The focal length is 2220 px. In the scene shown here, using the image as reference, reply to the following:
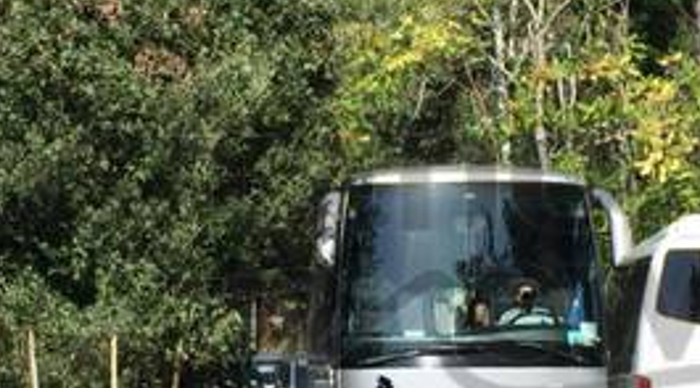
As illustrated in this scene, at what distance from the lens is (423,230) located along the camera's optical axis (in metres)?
20.6

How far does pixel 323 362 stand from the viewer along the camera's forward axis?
2166 cm

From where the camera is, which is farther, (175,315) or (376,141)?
(376,141)

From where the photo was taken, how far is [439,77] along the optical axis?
36049mm

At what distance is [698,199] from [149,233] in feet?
50.6

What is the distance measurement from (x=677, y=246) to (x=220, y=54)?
481cm

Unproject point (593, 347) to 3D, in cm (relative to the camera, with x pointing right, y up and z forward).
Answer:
(221, -139, 2012)

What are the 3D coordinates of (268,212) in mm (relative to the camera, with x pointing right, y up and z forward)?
(-805, -182, 21817)

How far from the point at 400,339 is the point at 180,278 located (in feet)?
6.82

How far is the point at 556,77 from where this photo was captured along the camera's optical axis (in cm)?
3273

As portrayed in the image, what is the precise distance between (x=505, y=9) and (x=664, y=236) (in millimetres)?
15537

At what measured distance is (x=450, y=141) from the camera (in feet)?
125

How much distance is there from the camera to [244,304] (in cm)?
2411

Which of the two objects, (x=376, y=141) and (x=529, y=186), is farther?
(x=376, y=141)

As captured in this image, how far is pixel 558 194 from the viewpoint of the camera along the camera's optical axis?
2080cm

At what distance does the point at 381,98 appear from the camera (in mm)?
34198

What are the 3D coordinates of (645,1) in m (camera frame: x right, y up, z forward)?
(6.18, 4.03, 46.43)

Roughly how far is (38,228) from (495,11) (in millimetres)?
16391

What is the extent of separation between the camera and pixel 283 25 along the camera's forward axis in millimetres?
22407

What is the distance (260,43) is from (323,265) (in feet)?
8.58
